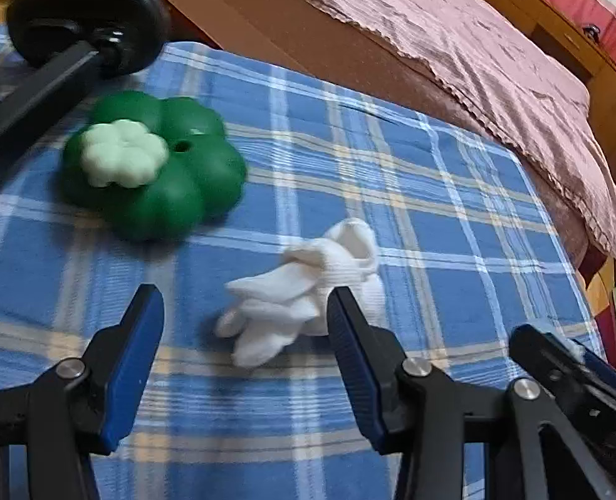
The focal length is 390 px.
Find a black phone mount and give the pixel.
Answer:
(36,69)

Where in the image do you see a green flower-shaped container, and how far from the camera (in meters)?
(204, 169), 0.176 meters

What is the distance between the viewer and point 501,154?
39.6 cm

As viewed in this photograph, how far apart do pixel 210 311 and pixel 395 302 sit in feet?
0.344

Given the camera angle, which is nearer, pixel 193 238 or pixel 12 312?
pixel 12 312

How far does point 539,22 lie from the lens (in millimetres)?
2138

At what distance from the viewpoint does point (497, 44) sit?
105.9 centimetres

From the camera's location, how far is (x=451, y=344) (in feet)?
0.711

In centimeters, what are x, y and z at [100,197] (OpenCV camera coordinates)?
(-9.1, -2.2, 15.1)

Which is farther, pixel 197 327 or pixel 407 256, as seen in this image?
pixel 407 256

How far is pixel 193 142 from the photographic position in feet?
0.590

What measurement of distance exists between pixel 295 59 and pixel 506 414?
94.2 centimetres

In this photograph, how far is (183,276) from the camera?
0.171m

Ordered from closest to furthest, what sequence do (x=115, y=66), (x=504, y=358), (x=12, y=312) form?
(x=12, y=312)
(x=115, y=66)
(x=504, y=358)

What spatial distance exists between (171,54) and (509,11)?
3.050m

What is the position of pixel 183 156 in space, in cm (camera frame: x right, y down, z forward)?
(-5.9, -4.4, 17.3)

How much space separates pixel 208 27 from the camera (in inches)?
38.32

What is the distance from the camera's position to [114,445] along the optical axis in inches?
2.60

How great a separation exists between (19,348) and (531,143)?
856 mm

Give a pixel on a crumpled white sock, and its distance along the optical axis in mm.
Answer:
(305, 282), 156 mm
